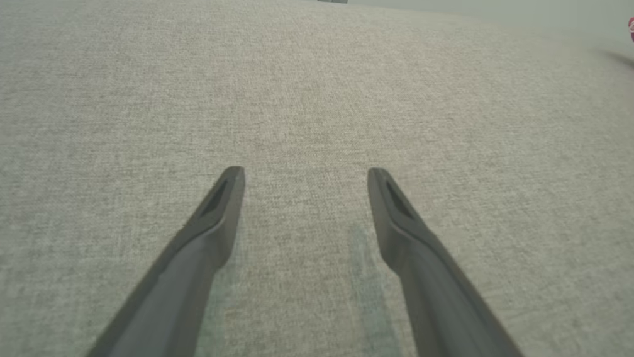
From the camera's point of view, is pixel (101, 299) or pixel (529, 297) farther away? It would be pixel (529, 297).
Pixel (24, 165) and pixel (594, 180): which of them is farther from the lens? I'd go with pixel (594, 180).
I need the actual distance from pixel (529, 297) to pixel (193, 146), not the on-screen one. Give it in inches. Just about 5.8 inches.
